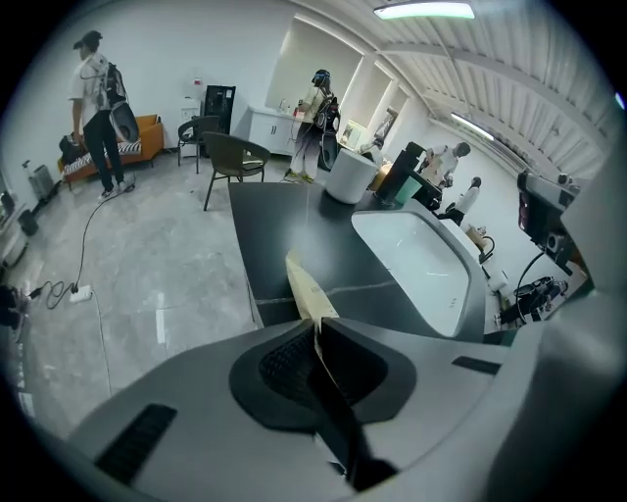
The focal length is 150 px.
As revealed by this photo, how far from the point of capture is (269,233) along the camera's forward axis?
0.598 ft

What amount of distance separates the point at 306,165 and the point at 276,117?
880 millimetres

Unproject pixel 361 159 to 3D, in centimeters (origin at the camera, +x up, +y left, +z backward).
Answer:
(16.6, -8.5, -24.7)

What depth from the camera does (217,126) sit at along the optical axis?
147.7 cm

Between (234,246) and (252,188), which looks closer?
(252,188)

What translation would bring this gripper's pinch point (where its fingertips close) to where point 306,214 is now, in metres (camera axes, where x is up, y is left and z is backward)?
(0.108, 0.023, -0.123)

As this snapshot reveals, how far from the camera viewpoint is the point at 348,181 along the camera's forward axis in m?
0.266

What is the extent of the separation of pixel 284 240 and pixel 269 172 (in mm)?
2145

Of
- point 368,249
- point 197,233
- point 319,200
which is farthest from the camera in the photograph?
point 197,233

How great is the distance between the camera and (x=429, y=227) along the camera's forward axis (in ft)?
1.538

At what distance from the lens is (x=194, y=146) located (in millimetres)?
1524

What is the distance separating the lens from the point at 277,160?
231.6cm

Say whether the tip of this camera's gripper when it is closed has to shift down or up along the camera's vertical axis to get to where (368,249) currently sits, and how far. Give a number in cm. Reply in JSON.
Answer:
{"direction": "up", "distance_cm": 5.1}

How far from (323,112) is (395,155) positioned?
11.934 feet

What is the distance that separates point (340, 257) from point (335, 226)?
0.206 feet

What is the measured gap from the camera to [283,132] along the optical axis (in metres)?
1.933

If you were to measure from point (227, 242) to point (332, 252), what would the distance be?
1079 mm

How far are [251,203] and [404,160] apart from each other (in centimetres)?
38.0

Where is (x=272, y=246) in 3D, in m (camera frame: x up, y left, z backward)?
(0.002, 0.051, -0.171)

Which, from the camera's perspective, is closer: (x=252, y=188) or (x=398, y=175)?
(x=252, y=188)

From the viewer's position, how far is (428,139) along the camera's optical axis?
10.951ft

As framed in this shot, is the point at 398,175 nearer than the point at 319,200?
No

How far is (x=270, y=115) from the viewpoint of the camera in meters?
1.637

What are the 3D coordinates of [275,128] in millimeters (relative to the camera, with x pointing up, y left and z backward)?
(1793, 599, -1833)

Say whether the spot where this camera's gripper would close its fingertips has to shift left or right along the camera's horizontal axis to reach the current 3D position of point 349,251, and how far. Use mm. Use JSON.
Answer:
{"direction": "right", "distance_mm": 41}

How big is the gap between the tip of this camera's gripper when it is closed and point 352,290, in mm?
67

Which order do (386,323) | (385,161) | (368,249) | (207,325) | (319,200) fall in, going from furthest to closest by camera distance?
(385,161), (207,325), (319,200), (368,249), (386,323)
